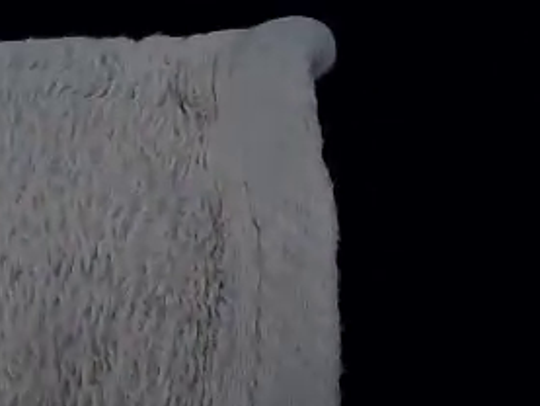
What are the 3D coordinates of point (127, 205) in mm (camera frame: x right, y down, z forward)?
(-20, 0, 151)

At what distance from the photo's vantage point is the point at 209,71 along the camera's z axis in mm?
159

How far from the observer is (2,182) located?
0.156m

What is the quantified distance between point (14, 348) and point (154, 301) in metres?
0.021

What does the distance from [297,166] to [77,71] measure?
40 millimetres

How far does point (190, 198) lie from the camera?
0.493 feet

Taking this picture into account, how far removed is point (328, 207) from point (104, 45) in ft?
0.152

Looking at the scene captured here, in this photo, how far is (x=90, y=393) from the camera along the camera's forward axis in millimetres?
139

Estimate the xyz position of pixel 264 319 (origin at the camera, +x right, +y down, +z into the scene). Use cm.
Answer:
(-0.1, 1.5, 14.1)

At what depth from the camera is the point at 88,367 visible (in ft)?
0.460

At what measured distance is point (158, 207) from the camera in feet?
0.494

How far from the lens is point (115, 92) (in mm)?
161

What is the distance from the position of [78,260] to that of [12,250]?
10mm

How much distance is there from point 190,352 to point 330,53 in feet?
0.161

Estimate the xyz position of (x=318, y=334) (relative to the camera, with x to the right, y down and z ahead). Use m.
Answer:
(0.006, 0.017, 0.138)

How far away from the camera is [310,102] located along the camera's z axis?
153mm

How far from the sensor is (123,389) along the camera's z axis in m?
0.138

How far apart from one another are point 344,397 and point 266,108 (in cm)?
4.3
